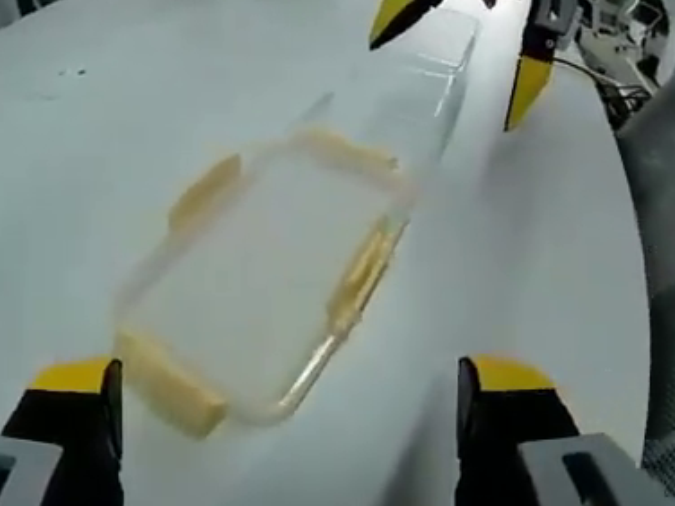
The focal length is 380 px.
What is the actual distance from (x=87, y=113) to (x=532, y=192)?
1.288 feet

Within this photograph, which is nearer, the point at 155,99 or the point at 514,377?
the point at 514,377

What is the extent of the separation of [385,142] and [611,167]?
221 millimetres

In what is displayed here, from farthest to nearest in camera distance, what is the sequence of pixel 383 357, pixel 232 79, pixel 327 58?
pixel 327 58, pixel 232 79, pixel 383 357

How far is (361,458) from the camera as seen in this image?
0.148 m

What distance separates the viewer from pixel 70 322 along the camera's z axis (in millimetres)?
169

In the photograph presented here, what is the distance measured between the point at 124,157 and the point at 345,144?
0.169 m

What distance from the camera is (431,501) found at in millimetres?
136

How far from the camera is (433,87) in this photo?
338 mm

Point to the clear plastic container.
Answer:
[275, 271]

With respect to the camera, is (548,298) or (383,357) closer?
(383,357)

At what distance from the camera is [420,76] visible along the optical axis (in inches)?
13.78

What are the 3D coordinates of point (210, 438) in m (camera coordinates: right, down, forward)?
(-0.053, 0.084, 0.147)

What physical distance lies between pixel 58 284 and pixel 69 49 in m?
0.439

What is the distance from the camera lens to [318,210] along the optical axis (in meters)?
0.231

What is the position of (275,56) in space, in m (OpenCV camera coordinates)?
(-0.064, -0.206, 0.360)

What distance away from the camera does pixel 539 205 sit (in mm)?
246

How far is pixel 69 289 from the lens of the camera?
180 millimetres
